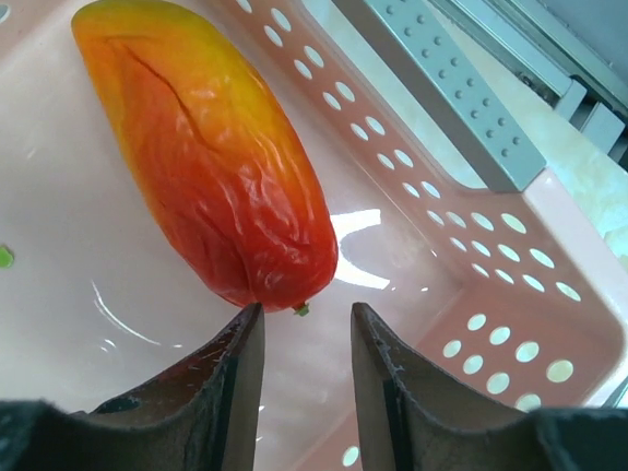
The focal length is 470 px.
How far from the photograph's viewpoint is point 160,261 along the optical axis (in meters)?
0.186

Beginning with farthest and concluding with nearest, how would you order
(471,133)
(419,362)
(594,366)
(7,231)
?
(7,231)
(594,366)
(471,133)
(419,362)

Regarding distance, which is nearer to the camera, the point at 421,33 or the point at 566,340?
the point at 421,33

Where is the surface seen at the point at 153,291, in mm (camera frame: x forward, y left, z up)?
(186, 63, -22)

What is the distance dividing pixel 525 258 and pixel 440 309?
67 mm

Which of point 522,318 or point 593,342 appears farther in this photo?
point 522,318

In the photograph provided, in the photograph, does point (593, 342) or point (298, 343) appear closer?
point (593, 342)

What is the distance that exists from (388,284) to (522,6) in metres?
0.175

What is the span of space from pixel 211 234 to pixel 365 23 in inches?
2.91

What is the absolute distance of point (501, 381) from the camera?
16.2cm

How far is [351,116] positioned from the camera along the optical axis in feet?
0.553

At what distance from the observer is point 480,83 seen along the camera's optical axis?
11.6 cm

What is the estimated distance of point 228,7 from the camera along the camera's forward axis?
0.573ft

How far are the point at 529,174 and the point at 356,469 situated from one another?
126mm

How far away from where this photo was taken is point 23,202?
17.3cm

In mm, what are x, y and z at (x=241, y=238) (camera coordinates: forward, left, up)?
(144, 22, -1)

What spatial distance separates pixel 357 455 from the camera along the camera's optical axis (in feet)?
0.602

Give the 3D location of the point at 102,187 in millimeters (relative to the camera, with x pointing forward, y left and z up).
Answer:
(178, 79, 18)

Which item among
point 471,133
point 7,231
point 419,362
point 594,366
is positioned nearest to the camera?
point 419,362

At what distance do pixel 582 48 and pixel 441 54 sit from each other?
205mm

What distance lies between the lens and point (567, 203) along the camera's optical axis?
0.125 meters

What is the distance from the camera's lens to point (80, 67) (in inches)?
6.75
